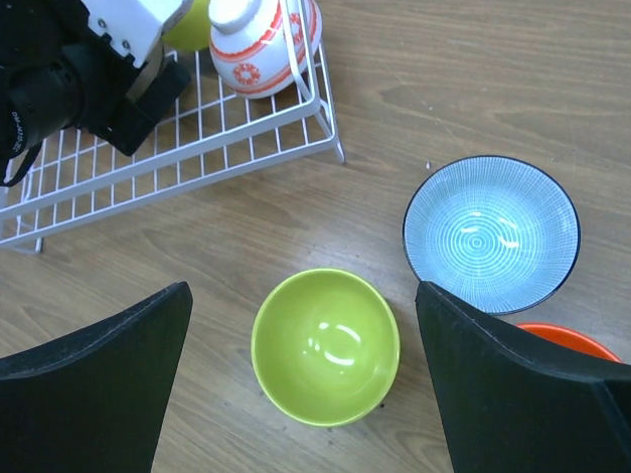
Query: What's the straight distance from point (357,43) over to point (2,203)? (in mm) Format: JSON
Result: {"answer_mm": 437}
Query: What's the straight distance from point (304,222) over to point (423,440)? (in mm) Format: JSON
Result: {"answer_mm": 208}
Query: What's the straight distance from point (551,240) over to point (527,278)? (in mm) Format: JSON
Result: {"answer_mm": 31}
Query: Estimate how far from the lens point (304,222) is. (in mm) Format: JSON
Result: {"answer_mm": 377}
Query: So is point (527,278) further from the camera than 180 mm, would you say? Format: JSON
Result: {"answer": true}
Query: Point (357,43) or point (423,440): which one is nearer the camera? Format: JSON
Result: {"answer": "point (423,440)"}
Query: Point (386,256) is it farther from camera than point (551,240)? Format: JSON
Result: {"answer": true}
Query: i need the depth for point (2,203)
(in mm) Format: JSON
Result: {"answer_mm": 451}
